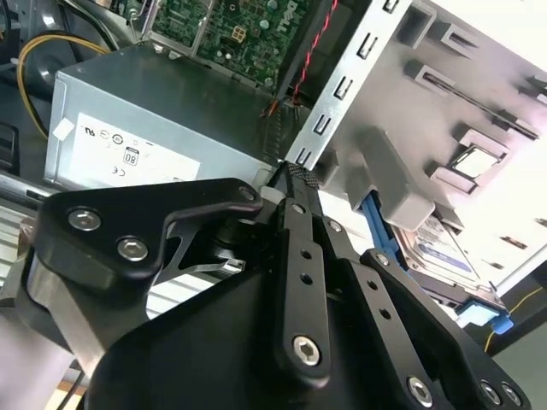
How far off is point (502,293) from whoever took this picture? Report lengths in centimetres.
Approx. 48.2 cm.
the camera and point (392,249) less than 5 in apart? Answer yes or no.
No.
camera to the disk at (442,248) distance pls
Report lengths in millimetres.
Approx. 313 mm.
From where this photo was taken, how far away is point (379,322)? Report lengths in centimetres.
Approx. 7.8 cm.
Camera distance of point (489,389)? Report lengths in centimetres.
Approx. 7.7 cm.
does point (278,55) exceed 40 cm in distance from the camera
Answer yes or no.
No.
